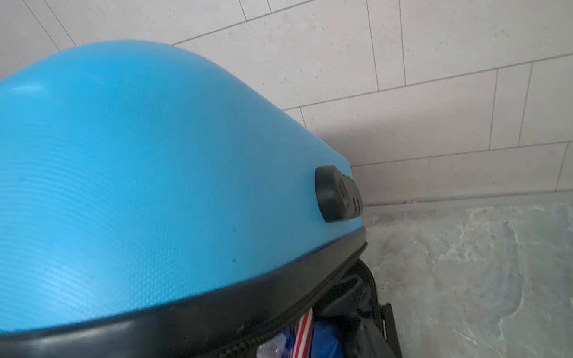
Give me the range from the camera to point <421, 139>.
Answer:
~44.5 cm
